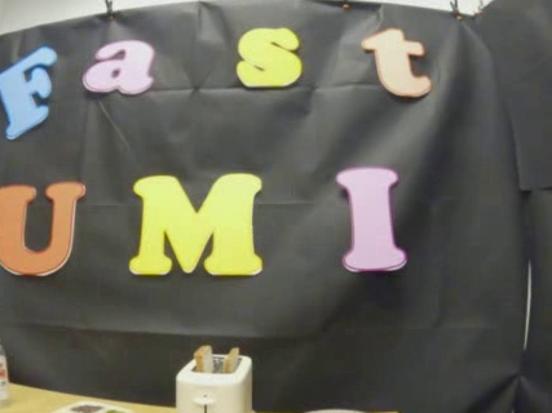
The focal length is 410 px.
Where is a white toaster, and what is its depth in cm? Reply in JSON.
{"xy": [213, 394], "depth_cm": 67.7}
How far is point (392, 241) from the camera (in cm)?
97.0
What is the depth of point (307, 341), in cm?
98.9
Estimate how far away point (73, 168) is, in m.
1.128
